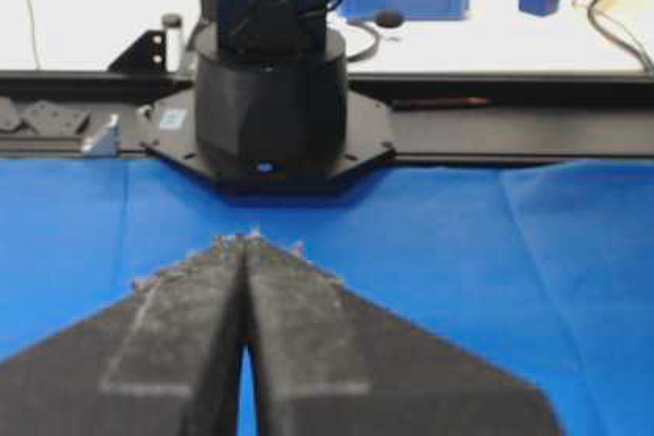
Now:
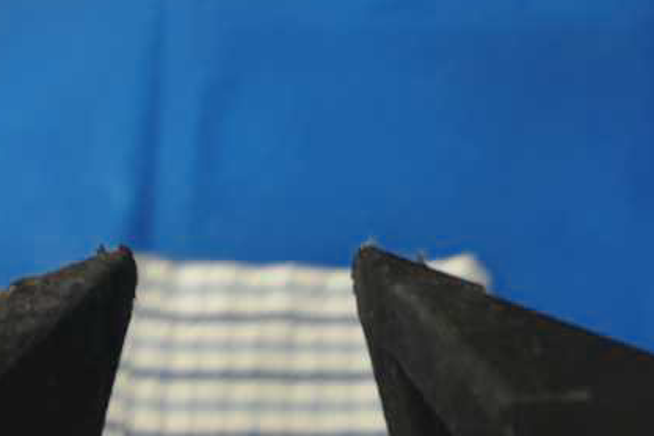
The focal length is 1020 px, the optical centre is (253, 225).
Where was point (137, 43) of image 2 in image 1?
hidden
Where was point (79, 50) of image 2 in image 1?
out of view
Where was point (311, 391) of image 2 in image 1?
out of view
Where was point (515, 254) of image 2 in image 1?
out of view
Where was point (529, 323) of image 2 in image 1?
on the gripper
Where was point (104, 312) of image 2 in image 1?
on the gripper
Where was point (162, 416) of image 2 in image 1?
out of view
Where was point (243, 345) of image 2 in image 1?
out of view
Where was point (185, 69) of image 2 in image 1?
out of view
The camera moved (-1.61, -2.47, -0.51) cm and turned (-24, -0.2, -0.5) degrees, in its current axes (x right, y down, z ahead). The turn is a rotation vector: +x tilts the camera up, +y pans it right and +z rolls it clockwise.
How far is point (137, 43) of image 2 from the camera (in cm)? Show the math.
Same point in image 1: hidden, so can't triangulate
Estimated depth ≈ 54.0 cm
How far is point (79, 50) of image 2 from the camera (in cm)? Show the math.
Same point in image 1: out of view, so can't triangulate
Estimated depth ≈ 53.6 cm
